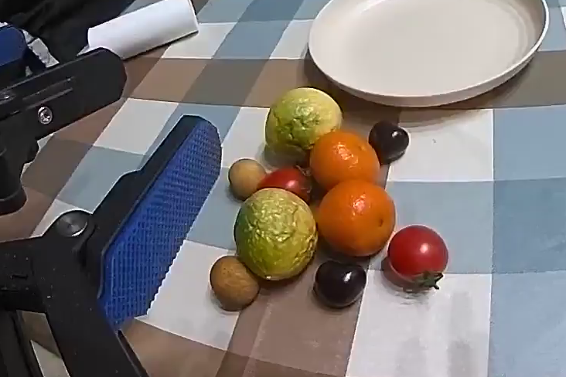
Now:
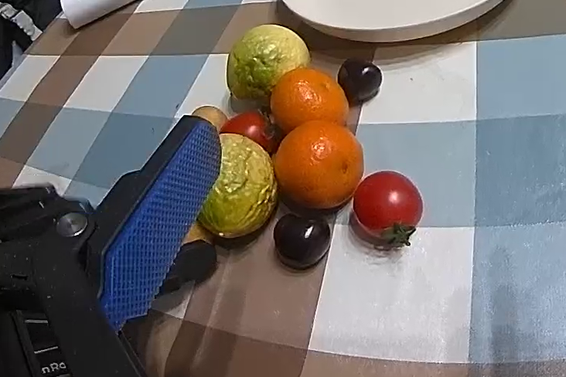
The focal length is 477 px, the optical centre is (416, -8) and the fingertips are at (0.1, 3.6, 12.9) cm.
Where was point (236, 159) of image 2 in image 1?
[285, 212]
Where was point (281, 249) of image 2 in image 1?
[321, 291]
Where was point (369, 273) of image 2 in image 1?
[400, 311]
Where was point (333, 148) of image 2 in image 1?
[372, 205]
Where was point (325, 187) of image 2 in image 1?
[362, 238]
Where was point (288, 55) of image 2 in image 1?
[325, 117]
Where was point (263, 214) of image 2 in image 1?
[305, 259]
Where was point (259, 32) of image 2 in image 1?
[298, 95]
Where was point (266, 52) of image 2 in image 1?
[305, 114]
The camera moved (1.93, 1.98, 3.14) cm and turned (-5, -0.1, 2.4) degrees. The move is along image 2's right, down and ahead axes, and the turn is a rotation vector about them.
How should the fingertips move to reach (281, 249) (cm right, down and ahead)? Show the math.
Match in image 1: (321, 291)
Lens distortion: too large to triangulate
Depth by eye: about 18.3 cm
Right of the camera: about -6.0 cm
Down from the camera: about 11.4 cm
From the fingertips = (right, down, depth) - fingertips = (-6.0, 11.4, 18.3) - (0.1, 3.6, 12.9) = (-6.1, 7.8, 5.4) cm
If I closed now, would that point be between the fingertips? no
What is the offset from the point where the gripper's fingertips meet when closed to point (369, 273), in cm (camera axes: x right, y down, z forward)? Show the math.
Match in image 1: (400, 311)
Lens distortion: too large to triangulate
Depth by eye: about 18.4 cm
Right of the camera: about -2.1 cm
Down from the camera: about 12.4 cm
From the fingertips = (right, down, depth) - fingertips = (-2.1, 12.4, 18.4) - (0.1, 3.6, 12.9) = (-2.2, 8.8, 5.5) cm
If I closed now, would that point be between the fingertips? no
